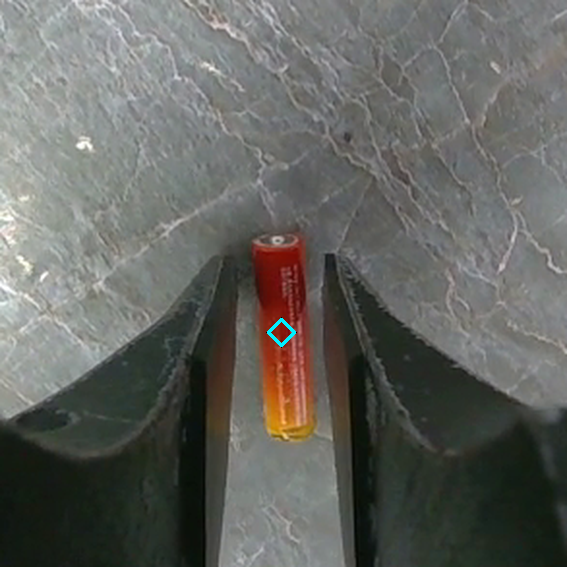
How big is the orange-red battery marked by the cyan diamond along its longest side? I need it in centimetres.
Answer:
~4.3 cm.
